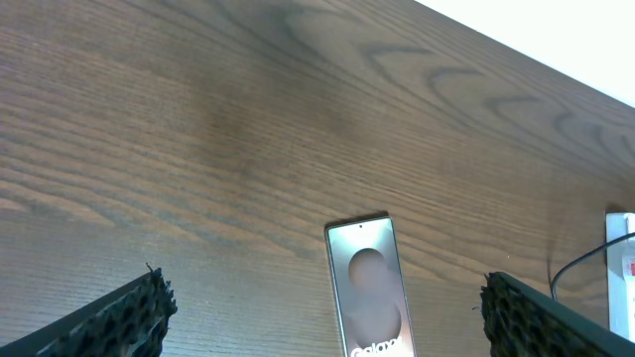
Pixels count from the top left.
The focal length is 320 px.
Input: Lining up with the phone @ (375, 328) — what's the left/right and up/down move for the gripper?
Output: 58 mm right, 216 mm down
